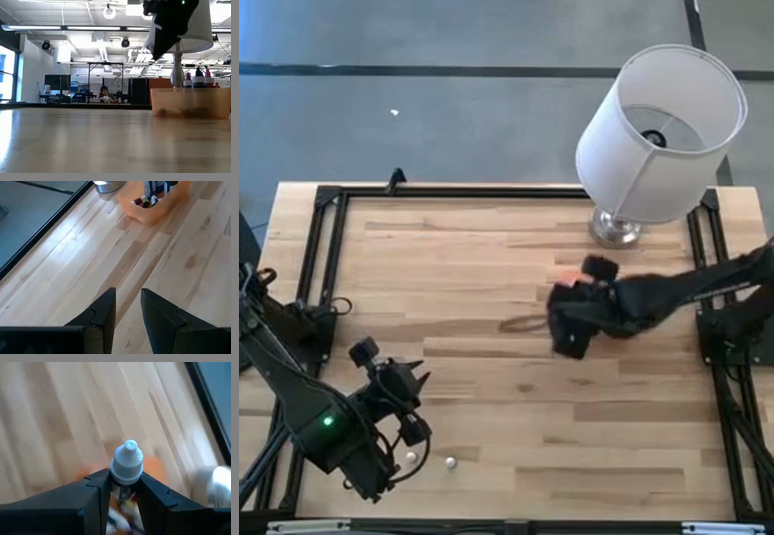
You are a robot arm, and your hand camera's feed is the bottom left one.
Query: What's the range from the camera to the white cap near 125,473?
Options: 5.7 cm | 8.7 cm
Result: 8.7 cm
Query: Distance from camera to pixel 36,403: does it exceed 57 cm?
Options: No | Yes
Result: No
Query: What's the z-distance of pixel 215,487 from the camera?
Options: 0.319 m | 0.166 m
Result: 0.319 m
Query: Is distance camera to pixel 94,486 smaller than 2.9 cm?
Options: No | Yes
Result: No
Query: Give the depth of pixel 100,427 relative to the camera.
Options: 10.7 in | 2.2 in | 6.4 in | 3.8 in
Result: 10.7 in
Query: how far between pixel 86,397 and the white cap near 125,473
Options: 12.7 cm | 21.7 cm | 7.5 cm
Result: 21.7 cm
